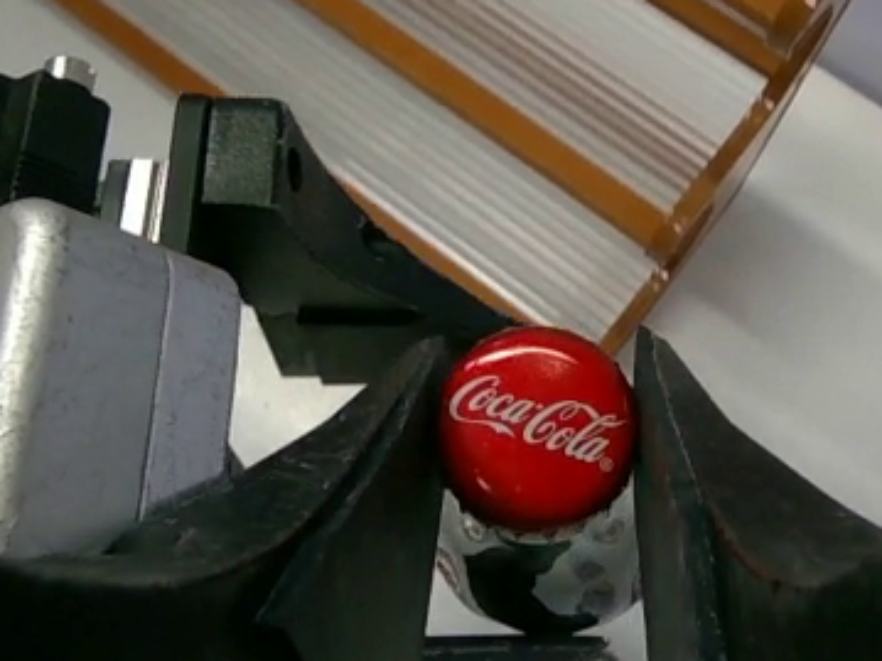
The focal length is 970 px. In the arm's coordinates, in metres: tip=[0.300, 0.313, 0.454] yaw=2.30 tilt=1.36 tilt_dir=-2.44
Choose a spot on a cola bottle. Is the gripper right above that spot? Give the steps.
Cola bottle: at (517, 401)
Going straight down, the gripper lands at: (493, 634)
Offset right in the image ≈ -0.003 m
Offset up in the image ≈ -0.014 m, ignoring height (the point only appears above the landing spot because of the viewpoint)
Image right, in the arm's axes = (cos(yaw), sin(yaw)) = (cos(2.30), sin(2.30)) = (-0.666, 0.746)
Image up, in the arm's axes = (-sin(yaw), cos(yaw)) = (-0.746, -0.666)
Move = offset right × image right + offset up × image up = -0.003 × (-0.666, 0.746) + (-0.014) × (-0.746, -0.666) = (0.012, 0.007) m
New position = tip + move = (0.300, 0.313) + (0.012, 0.007) = (0.312, 0.320) m
Length of the move = √(0.012² + 0.007²) = 0.014 m
Lined up (within 0.02 m)? 0.014 < 0.02, so yes
